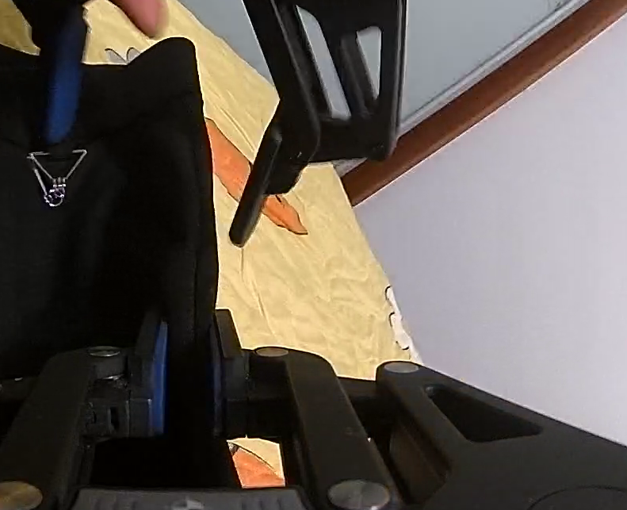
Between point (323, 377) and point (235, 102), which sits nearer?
point (323, 377)

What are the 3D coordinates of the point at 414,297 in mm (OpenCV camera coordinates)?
(239, 100, 1376)

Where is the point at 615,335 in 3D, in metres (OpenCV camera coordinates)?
(0.651, 0.183, 1.144)

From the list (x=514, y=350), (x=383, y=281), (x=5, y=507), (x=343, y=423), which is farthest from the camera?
(x=514, y=350)

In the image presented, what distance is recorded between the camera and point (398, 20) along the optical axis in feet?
0.56

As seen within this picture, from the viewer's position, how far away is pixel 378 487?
6.3cm

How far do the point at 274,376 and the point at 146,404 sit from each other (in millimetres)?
23

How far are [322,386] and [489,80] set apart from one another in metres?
1.42

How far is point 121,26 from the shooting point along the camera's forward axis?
1.270ft

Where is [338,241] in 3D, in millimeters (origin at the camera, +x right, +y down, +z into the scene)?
(24, -13, 583)

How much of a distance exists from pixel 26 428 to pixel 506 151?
1407 millimetres

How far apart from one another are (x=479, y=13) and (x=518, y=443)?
1271 millimetres

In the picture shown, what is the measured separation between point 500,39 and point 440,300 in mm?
614

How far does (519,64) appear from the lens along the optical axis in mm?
1342

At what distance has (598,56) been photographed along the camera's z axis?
50.70 inches

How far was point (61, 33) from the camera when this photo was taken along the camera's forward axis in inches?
7.63

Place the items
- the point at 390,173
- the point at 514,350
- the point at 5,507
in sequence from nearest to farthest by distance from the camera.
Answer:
1. the point at 5,507
2. the point at 514,350
3. the point at 390,173

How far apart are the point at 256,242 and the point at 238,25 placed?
0.67m

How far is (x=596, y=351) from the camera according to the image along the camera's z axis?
115.4cm

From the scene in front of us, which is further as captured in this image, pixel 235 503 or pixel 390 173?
pixel 390 173

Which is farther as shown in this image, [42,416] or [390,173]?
[390,173]

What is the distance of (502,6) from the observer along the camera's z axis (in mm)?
1181

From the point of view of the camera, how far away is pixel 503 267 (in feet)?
4.25
